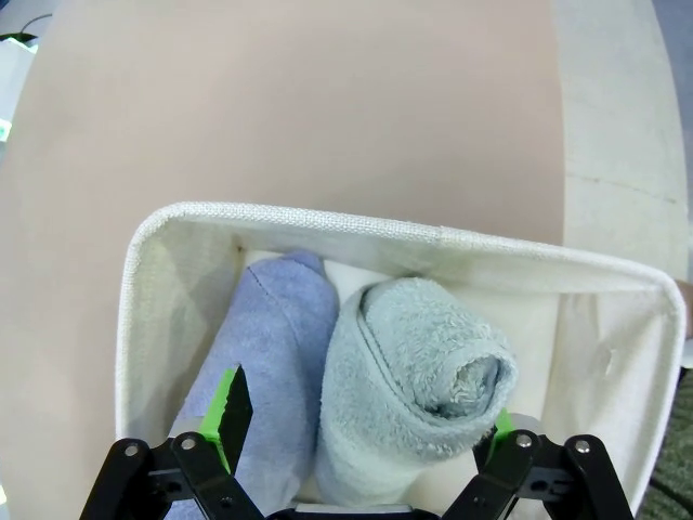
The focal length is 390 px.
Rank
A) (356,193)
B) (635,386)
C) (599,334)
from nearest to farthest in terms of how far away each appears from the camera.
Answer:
1. (635,386)
2. (599,334)
3. (356,193)

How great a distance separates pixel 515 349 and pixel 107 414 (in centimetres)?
36.3

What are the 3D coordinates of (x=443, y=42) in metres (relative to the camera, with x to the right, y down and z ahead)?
(0.084, -0.198, 0.299)

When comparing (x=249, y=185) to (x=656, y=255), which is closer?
(x=249, y=185)

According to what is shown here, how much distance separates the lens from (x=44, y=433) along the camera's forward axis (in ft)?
1.01

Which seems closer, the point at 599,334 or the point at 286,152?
the point at 599,334

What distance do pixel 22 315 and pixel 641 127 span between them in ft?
5.79

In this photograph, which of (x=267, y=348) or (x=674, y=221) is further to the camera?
(x=674, y=221)

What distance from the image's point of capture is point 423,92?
29.8 centimetres

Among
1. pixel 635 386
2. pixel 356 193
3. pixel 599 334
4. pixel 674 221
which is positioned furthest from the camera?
pixel 674 221

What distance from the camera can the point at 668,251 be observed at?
43.36 inches

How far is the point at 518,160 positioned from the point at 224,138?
0.797ft

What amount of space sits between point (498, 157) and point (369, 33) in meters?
0.16

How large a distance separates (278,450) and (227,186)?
20.6cm

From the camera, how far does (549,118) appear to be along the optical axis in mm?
290

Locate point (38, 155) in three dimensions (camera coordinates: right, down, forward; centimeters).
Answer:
(-33.8, -12.4, 32.1)

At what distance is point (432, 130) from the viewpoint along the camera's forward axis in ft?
0.97

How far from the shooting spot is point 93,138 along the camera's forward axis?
31.6 centimetres

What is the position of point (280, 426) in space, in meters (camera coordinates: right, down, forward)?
(-0.037, 0.086, 0.203)

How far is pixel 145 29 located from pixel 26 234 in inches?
9.85

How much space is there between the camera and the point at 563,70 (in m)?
1.15

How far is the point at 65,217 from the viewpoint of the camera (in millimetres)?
315

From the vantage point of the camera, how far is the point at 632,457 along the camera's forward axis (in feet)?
0.53
